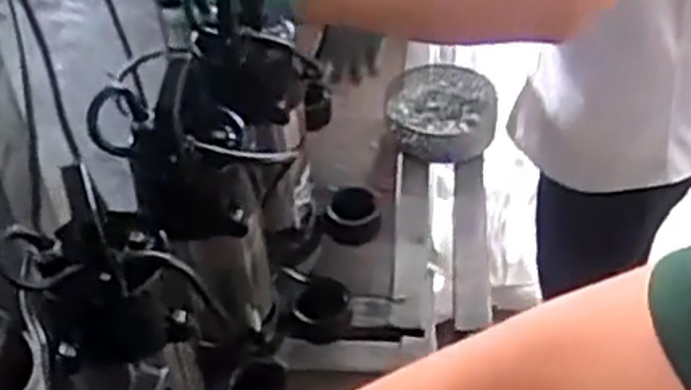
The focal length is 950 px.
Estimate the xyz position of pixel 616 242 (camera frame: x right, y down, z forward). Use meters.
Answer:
(0.368, 0.064, 1.271)

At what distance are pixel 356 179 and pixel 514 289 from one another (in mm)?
797

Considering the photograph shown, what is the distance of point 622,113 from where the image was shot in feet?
3.51

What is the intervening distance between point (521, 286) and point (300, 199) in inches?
36.88

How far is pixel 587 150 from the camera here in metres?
1.14

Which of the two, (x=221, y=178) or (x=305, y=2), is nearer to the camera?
(x=221, y=178)

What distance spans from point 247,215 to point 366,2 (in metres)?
0.30

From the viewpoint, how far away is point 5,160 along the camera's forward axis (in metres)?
0.72

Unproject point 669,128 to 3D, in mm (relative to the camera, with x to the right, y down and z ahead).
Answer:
(374, -78, 1082)

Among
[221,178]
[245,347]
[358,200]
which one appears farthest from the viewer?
[358,200]

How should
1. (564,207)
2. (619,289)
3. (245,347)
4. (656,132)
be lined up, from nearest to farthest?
1. (619,289)
2. (245,347)
3. (656,132)
4. (564,207)

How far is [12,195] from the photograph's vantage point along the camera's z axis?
75.2 centimetres

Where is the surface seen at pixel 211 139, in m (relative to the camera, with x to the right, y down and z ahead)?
(-0.096, -0.040, 0.704)

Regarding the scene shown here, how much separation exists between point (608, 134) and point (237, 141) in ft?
1.79

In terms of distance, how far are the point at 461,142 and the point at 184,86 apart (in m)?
0.46

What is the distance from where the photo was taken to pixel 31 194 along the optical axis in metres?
0.74

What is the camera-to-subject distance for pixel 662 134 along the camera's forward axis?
1097 mm

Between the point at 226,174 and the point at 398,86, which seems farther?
the point at 398,86

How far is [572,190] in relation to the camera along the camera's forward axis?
1.21 m

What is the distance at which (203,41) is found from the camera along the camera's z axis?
2.628ft

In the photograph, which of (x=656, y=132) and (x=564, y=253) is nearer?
(x=656, y=132)

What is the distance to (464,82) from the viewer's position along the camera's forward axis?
1162mm

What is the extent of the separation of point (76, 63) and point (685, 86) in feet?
2.52
